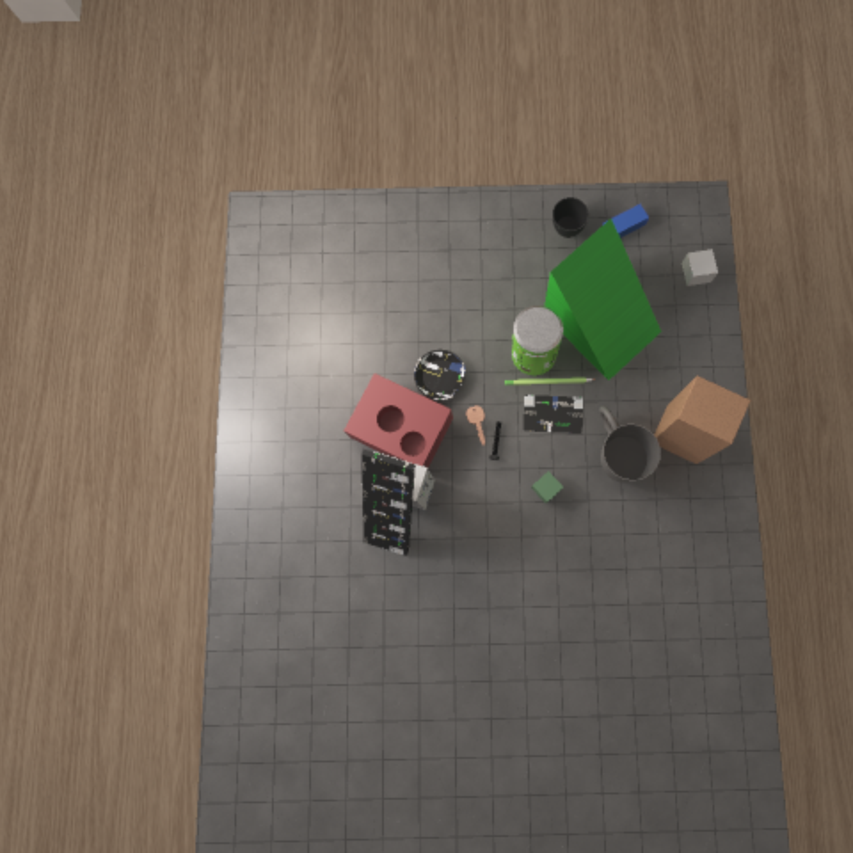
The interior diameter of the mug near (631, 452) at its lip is 7.5 centimetres.
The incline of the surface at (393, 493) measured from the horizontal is 64°.
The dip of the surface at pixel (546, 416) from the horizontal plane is 0°.
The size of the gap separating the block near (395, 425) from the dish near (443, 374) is 0.9 centimetres.
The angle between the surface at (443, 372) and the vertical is 89°.
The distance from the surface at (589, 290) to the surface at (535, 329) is 9.5 centimetres.
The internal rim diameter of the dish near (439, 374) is 7.2 centimetres.
